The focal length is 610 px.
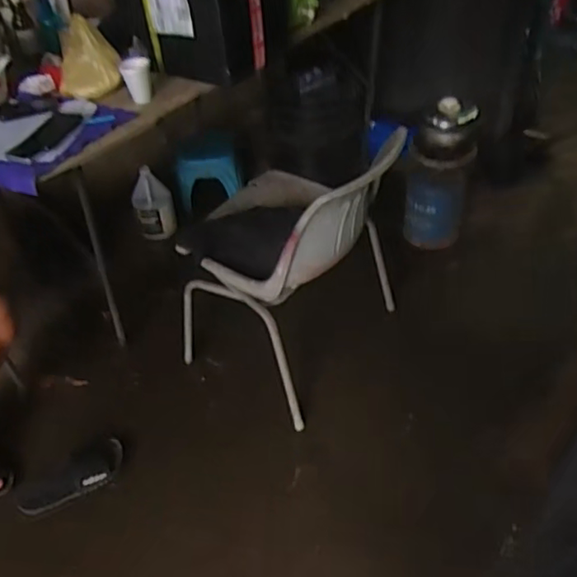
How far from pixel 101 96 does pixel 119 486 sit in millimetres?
1069

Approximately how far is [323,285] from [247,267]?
0.43 meters

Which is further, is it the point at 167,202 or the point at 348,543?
the point at 167,202

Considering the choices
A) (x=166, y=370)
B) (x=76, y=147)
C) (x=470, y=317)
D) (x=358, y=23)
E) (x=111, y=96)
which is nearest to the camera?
(x=76, y=147)

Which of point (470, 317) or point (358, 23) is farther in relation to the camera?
point (358, 23)

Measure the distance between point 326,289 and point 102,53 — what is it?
93.0 cm

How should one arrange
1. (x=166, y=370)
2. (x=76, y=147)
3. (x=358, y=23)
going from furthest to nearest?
(x=358, y=23), (x=166, y=370), (x=76, y=147)

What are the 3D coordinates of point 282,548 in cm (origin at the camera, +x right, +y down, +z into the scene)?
(-1.6, 65.6, 153.3)

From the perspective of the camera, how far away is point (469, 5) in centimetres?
236.6

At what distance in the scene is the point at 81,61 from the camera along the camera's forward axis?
5.381 feet

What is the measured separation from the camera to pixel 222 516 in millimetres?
1641

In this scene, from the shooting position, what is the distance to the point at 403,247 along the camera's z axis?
2.34m

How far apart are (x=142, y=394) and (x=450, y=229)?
1.27 m

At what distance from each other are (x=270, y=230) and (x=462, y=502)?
3.464 ft

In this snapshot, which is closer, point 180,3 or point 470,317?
point 180,3

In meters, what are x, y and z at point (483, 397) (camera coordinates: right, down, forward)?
(0.668, 0.375, 2.120)

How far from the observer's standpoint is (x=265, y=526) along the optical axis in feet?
5.25

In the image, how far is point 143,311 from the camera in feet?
6.62

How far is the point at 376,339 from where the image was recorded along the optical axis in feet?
6.78

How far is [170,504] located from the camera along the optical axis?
165.4 centimetres

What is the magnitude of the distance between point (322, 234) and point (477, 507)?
104.6cm

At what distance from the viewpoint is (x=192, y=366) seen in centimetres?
189.2

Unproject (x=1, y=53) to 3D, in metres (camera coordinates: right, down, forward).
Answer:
(-0.772, -0.633, 1.626)
